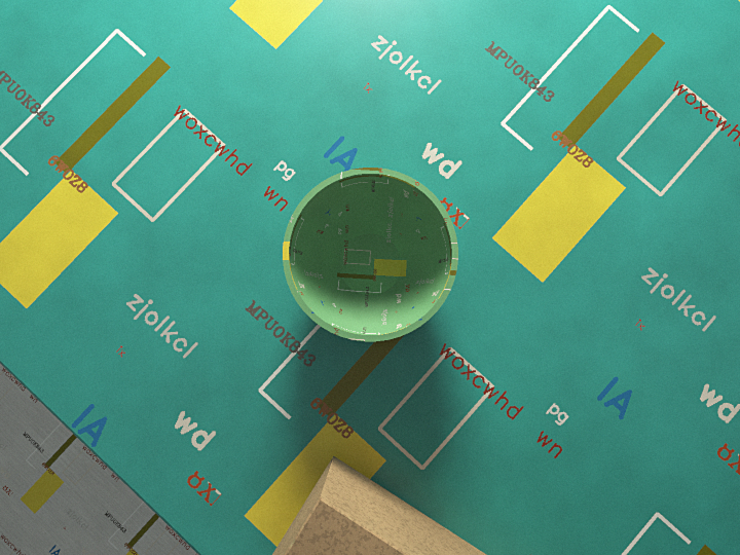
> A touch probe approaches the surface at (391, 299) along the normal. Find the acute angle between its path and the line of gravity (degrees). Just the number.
43
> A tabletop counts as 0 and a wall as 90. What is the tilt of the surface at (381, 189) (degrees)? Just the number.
69
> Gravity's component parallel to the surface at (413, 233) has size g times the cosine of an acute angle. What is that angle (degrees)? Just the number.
41
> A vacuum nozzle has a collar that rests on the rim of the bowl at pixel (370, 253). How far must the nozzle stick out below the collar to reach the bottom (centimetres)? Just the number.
4.7
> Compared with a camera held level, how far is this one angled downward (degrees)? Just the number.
84
